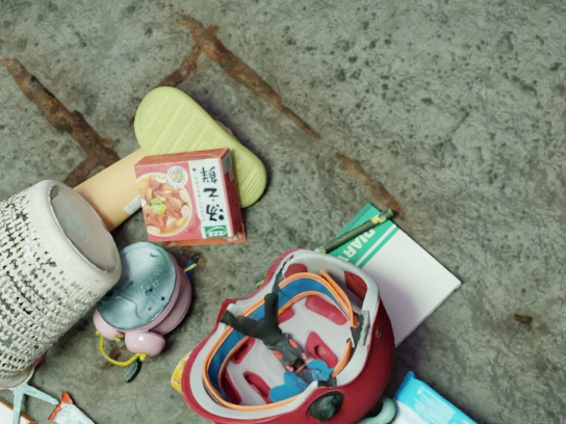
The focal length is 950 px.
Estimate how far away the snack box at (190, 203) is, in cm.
118.0
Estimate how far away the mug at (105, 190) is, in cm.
124.5
